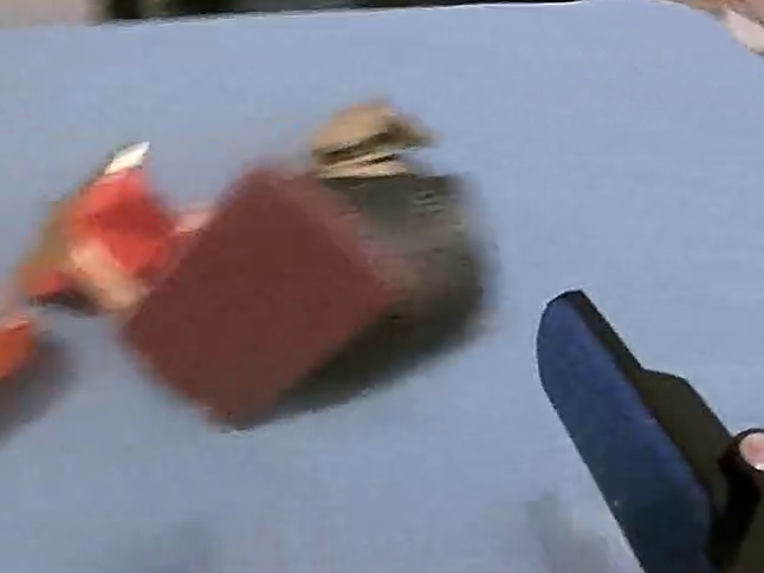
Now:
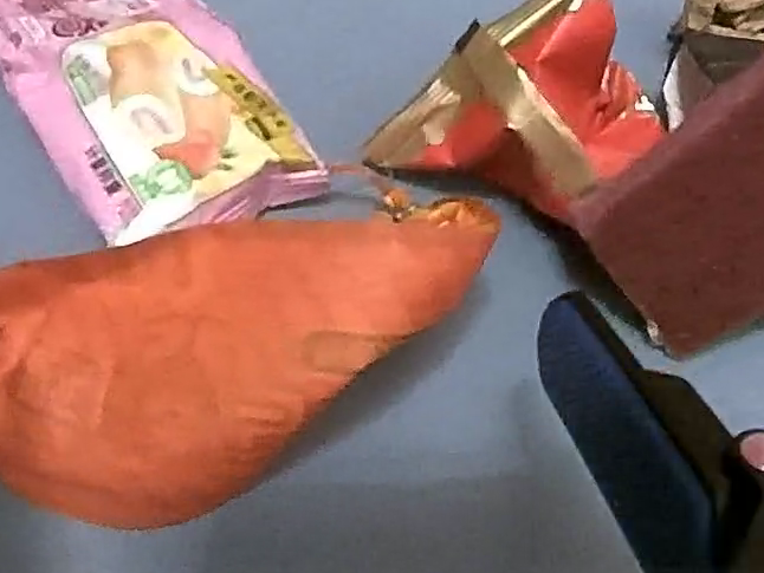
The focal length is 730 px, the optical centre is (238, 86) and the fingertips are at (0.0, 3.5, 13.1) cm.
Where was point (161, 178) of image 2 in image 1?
out of view
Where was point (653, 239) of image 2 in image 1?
[168, 343]
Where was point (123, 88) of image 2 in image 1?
out of view
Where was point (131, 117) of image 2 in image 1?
out of view
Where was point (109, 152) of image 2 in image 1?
out of view
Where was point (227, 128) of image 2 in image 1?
out of view
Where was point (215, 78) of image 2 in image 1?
out of view
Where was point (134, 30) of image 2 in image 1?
out of view
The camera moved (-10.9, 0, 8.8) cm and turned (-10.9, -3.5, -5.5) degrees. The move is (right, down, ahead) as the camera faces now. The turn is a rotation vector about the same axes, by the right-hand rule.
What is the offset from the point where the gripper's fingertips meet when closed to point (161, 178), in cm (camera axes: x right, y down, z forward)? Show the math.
Same point in image 1: out of view, so can't triangulate
Estimated depth ≈ 16.9 cm
Right of the camera = (x - centre x) · depth / focal length = (161 - 238) · 16.9 / 730 = -1.8 cm
Down from the camera = (y - centre y) · depth / focal length = (178 - 86) · 16.9 / 730 = 2.1 cm
Offset = (right, down, depth) - fingertips = (-1.8, 2.1, 16.9) - (0.0, 3.5, 13.1) = (-1.8, -1.4, 3.8) cm
If I closed now, would that point be between the fingertips? no
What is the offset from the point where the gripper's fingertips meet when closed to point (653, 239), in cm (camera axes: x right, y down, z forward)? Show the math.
Same point in image 1: (168, 343)
Lens distortion: too large to triangulate
Estimated depth ≈ 14.5 cm
Right of the camera ≈ 9.5 cm
Down from the camera ≈ 3.5 cm
Offset = (right, down, depth) - fingertips = (9.5, 3.5, 14.5) - (0.0, 3.5, 13.1) = (9.5, 0.0, 1.4) cm
If I closed now, would that point be between the fingertips? no
